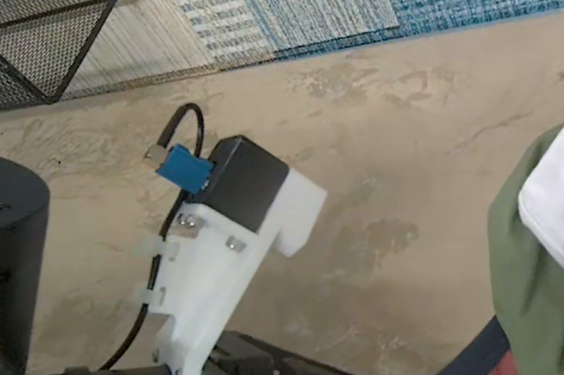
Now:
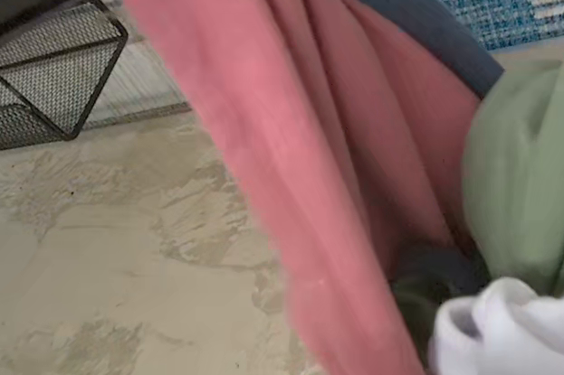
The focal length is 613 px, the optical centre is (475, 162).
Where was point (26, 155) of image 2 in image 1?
[15, 123]
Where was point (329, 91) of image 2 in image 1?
moved
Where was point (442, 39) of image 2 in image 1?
moved
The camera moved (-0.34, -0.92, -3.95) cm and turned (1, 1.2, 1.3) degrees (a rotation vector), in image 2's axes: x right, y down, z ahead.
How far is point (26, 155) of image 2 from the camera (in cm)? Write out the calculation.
Same point in image 1: (15, 123)
Lens distortion: small
With the camera's turn undone = (15, 123) rotated by (-1, -1.2, -1.3) degrees = (-6, 144)
Disparity in x = -6 − 26 = -32 px
Pixels from centre = -6 − 475 = -481 px
Depth = (focal length × move right − pixels from centre × move ahead) ÷ disparity = (613 × (-0.34) − (-481) × (-3.95)) ÷ (-32) = (-208.42 − 1899.95) ÷ (-32) = -2108.37 ÷ (-32) = 65.9 cm
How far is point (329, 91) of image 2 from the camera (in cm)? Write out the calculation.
Same point in image 1: it moved, so can't triangulate
Depth ≈ 13.9 cm
